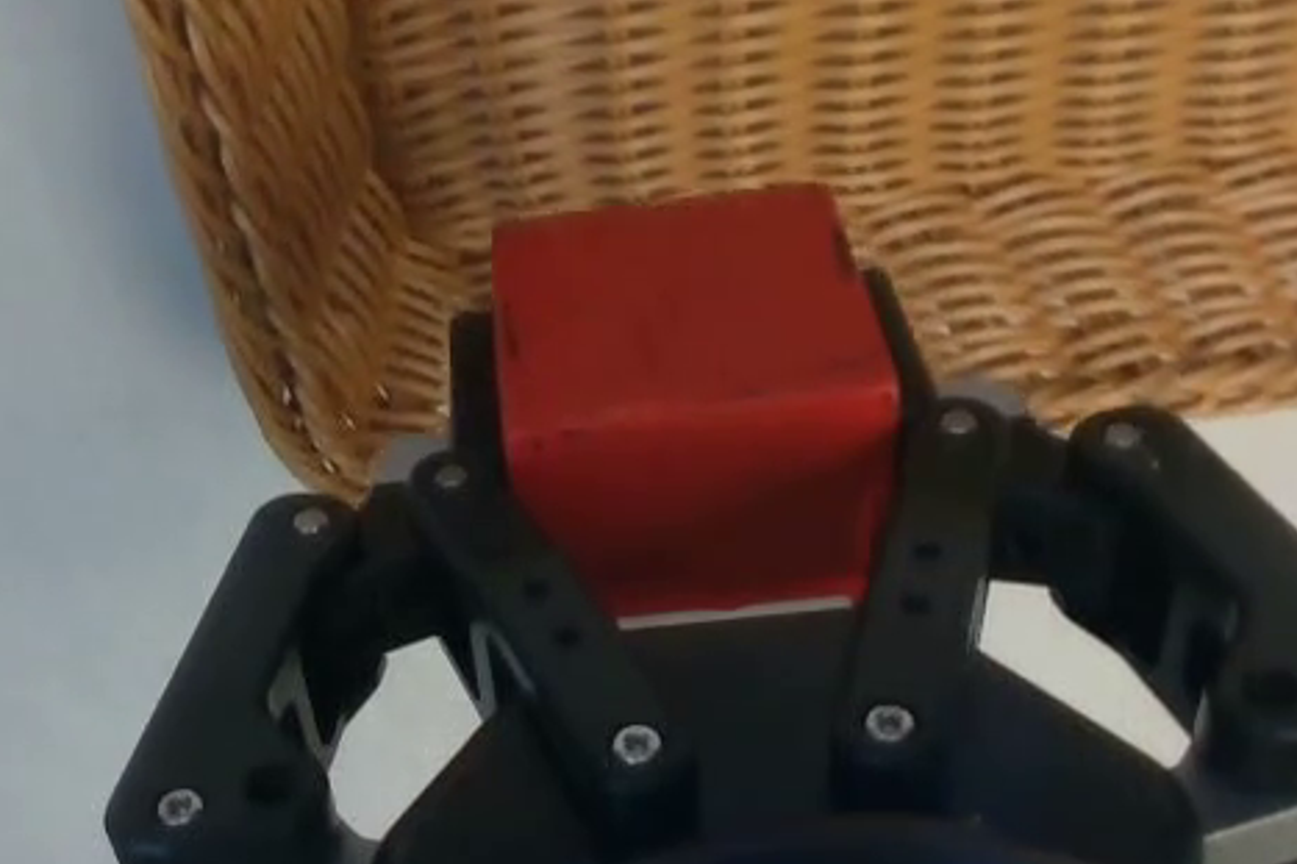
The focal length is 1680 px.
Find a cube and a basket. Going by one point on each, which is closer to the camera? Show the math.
Cube: at (692, 387), depth: about 18.0 cm
Basket: at (251, 209), depth: about 30.1 cm
Compare the depths: 18.0 < 30.1
Closer: cube
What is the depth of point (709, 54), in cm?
34.1
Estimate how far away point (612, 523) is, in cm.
18.7
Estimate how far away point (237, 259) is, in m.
0.309
